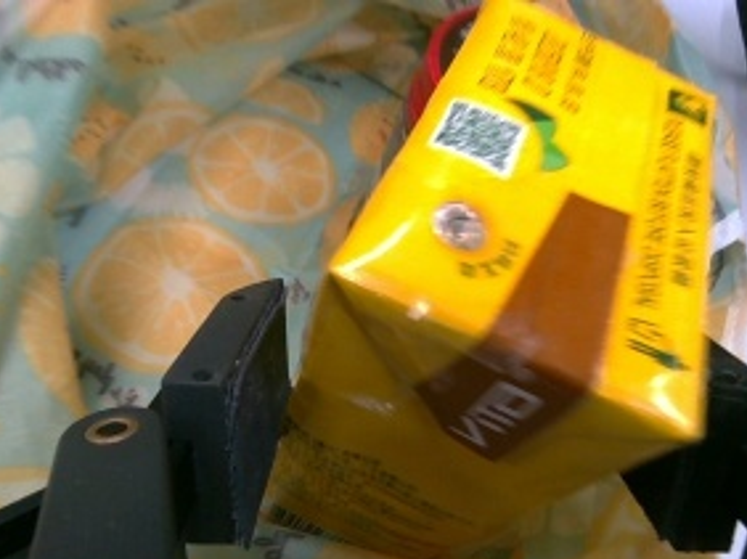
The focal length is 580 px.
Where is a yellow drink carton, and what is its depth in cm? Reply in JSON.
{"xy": [501, 284], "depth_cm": 5.9}
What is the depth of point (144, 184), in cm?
18.0
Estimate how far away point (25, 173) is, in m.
0.105
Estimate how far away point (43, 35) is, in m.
0.119
